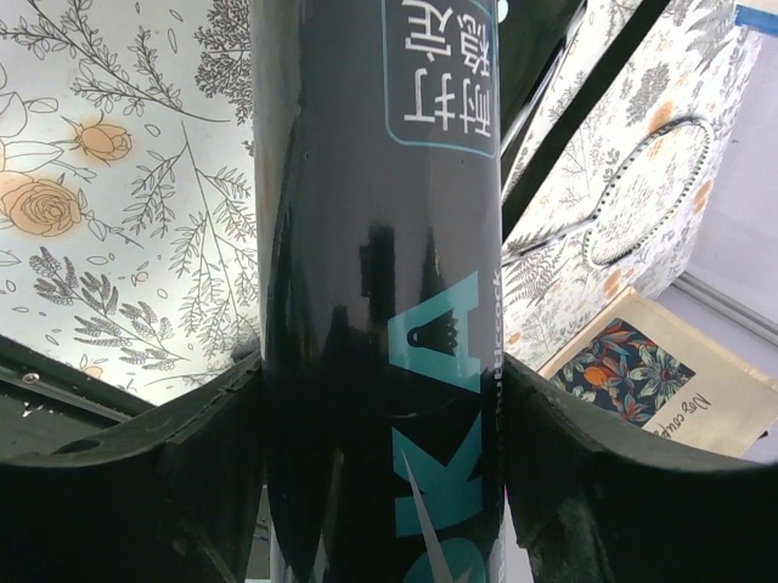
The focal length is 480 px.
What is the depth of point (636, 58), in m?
0.407
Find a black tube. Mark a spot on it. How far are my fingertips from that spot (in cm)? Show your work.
Where the fingertips would meet: at (384, 357), depth ~ 14.9 cm
Black tube: at (379, 179), depth ~ 9.7 cm
Forward = object depth - fingertip depth = 9.7 - 14.9 = -5.2 cm
Right of the fingertips ~ 0.0 cm
Down from the fingertips ~ -4.3 cm
Straight-line distance = sqrt(forward**2 + right**2 + down**2) = sqrt((-5.2)**2 + 0.0**2 + (-4.3)**2) = 6.7 cm
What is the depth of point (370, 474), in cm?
9.9
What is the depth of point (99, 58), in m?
0.185
